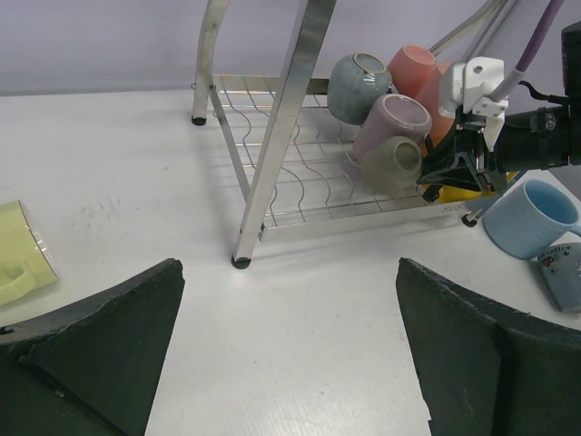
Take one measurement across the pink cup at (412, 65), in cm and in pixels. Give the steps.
Physical size ≈ 7.5 cm
Edge pixels: (397, 87), (424, 49)
Size in pixels = √((424 - 397)² + (87 - 49)²) = 47 px
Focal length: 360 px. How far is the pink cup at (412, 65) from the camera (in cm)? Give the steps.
Distance = focal length × physical size / size in pixels = 360 × 7.5 / 47 = 57.4 cm
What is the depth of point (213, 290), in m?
0.400
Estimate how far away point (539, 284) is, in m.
0.532
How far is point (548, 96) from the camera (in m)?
0.325
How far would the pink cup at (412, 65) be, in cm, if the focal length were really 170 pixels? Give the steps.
Distance = focal length × physical size / size in pixels = 170 × 7.5 / 47 = 27.1 cm
